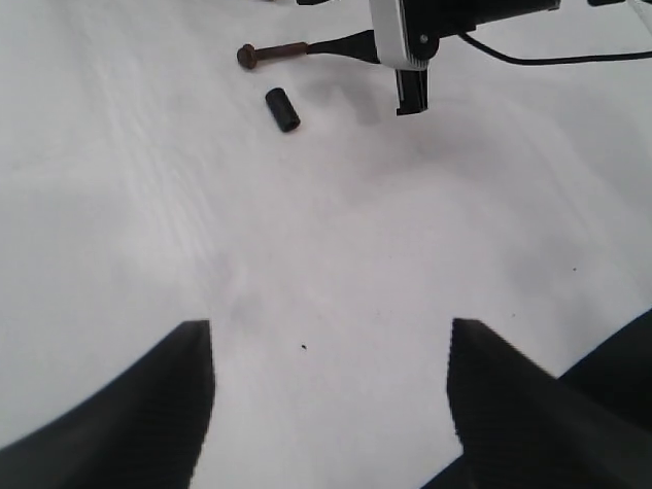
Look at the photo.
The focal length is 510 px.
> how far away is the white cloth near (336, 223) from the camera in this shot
I'd say 0.411 m.
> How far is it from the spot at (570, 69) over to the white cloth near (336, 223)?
Close to 0.420 m.
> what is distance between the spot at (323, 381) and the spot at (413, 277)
My estimate is 0.118 m.
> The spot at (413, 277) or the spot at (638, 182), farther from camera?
The spot at (638, 182) lies farther out.
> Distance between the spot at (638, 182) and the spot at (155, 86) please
About 0.531 m, straight-line.
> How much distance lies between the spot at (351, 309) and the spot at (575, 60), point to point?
Around 0.474 m, point to point.
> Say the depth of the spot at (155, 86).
It's about 0.396 m away.
